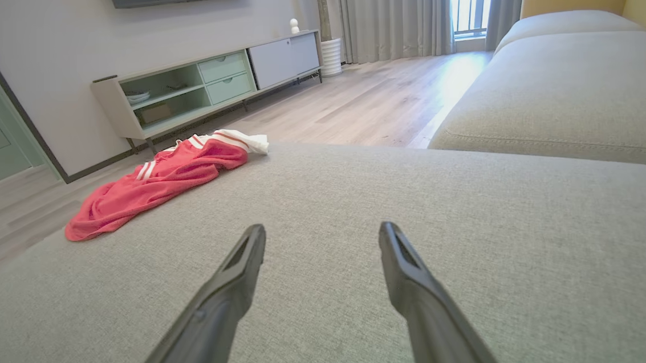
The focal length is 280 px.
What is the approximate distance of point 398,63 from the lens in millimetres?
3367

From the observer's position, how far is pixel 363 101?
85.23 inches

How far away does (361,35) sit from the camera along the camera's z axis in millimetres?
3748

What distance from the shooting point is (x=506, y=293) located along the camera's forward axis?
16.5 centimetres

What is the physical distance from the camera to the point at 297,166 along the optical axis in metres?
0.403

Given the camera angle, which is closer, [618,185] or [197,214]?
[618,185]

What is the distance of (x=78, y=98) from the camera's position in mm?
1740

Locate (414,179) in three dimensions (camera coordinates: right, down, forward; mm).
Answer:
(99, -2, 308)

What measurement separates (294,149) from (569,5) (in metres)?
2.575

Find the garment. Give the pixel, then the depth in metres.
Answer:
[153, 182], 0.388 metres

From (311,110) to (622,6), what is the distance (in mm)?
2126

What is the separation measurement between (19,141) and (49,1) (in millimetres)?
1361

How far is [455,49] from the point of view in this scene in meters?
3.302

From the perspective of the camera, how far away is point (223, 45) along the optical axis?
2.511 metres

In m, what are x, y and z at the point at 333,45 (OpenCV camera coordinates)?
(0.111, -1.496, 3.243)

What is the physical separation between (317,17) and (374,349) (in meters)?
3.780

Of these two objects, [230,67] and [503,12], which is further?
[503,12]

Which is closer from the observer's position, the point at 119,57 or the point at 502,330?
the point at 502,330
